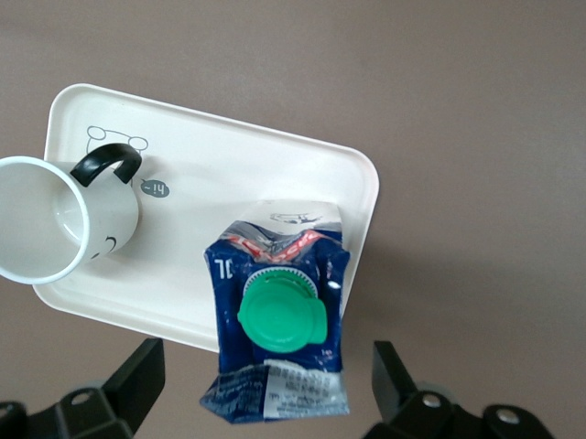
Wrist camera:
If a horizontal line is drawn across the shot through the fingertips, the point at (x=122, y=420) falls below it.
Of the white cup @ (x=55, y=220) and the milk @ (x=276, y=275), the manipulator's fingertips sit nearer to the milk.
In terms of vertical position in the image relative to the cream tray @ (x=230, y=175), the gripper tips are further down.
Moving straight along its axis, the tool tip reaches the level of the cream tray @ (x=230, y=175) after 17.5 centimetres.
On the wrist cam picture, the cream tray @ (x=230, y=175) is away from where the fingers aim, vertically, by 8.2 centimetres up.
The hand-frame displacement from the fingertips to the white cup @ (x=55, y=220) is 21.0 centimetres left, 4.1 centimetres up and 16.9 centimetres forward.
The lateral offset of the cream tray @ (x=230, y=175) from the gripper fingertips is 4.8 centimetres left.
